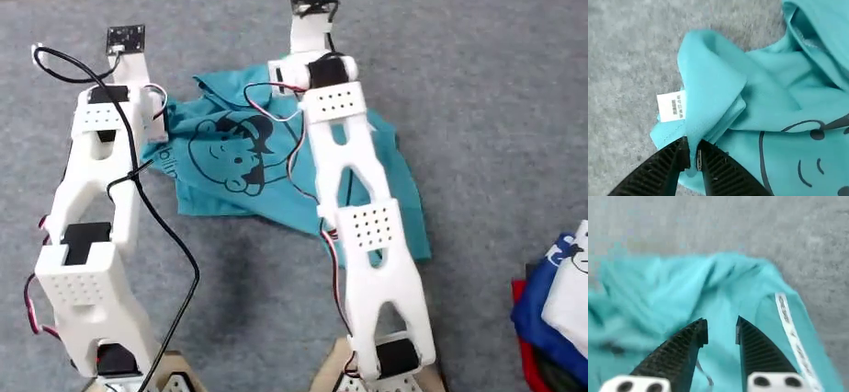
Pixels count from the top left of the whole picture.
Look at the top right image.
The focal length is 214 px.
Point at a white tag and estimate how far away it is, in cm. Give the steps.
Pixel: (671, 106)
Edge pixels: (670, 92), (674, 120)
Size in the image = √((674 − 670)² + (120 − 92)²) = 28 px
Real size ≈ 1.9 cm
Depth = focal length × real size ÷ size in the image = 214 × 1.9 ÷ 28 = 14.5 cm
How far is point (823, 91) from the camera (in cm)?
13.5
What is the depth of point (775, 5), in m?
0.14
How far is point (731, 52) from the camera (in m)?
0.13
